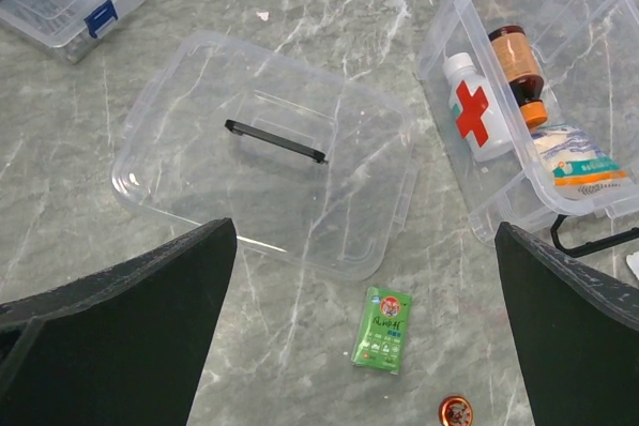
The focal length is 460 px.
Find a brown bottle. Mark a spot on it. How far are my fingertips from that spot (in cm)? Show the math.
Where the fingertips would meet: at (364, 231), depth ≈ 14.9 cm
Brown bottle: at (508, 37), depth ≈ 45.5 cm
Forward = object depth - fingertip depth = 45.5 - 14.9 = 30.6 cm
Right of the fingertips ≈ 13.0 cm
Down from the fingertips ≈ -15.5 cm
Straight-line distance = √(forward² + right² + down²) = √(30.6² + 13.0² + (-15.5)²) = 36.7 cm
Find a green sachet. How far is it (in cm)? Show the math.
Pixel: (385, 314)
Edges: (375, 368), (391, 291)
Apparent span = √((391 - 375)² + (368 - 291)²) = 79 px
Actual span ≈ 5.6 cm
Distance = focal length × actual span / apparent span = 460 × 5.6 / 79 = 32.6 cm
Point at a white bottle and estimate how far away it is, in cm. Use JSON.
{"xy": [480, 125], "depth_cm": 36.3}
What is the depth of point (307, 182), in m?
0.393
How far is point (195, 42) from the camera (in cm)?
41.5
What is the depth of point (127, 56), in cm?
39.5
